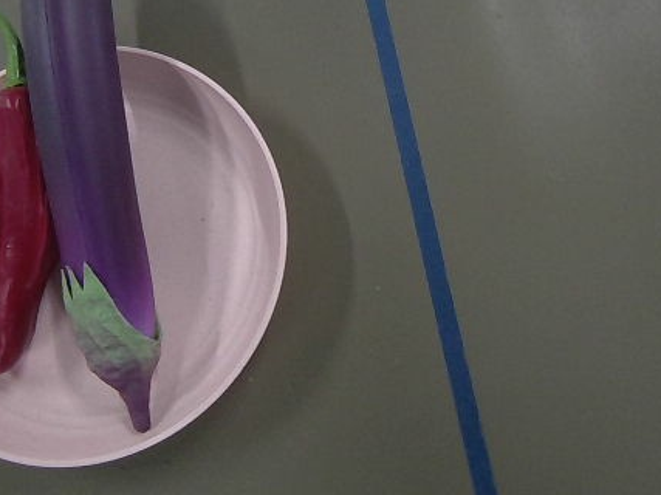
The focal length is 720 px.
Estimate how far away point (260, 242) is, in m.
0.356
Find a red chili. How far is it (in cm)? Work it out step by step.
Position in the image: (16, 257)
Edge pixels: (11, 28), (11, 365)
Apparent size = 365 - 28 = 337 px
Real size ≈ 16.6 cm
Depth = focal length * real size / apparent size = 720 * 16.6 / 337 = 35.5 cm
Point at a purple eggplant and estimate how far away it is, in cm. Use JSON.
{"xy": [67, 17], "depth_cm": 32.7}
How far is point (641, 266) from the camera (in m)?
0.351
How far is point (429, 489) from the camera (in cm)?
33.3
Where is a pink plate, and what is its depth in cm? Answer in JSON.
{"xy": [205, 169], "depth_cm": 37.1}
